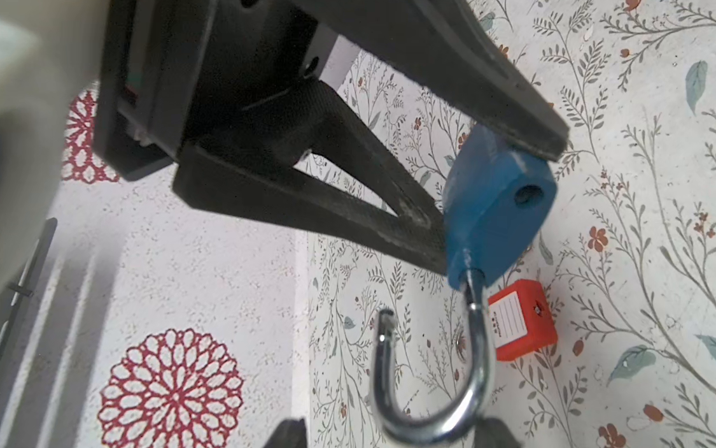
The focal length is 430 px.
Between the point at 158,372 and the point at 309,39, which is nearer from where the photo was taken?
the point at 309,39

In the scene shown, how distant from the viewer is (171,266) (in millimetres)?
663

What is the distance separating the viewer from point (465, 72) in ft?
0.28

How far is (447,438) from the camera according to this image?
0.281ft

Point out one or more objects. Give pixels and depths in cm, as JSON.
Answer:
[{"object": "shackle", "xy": [429, 424], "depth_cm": 8.7}]

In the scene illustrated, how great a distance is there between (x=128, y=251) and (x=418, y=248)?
2.065ft

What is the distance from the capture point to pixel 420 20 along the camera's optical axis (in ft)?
0.26

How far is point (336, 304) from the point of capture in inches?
22.81

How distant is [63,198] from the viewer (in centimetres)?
63.6

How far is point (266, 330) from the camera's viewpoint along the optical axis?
68.5 centimetres

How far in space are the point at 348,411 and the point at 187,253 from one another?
346mm

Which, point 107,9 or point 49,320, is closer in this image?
point 107,9

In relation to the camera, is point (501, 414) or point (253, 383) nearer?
point (501, 414)

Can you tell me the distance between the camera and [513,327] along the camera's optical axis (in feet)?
0.91

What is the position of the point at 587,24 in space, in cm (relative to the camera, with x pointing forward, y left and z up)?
(28.0, -16.0, 13.1)

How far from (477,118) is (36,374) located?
623 millimetres

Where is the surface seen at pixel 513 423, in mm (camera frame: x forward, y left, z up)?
(289, -106, -125)

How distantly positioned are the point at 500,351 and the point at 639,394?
3.34 inches
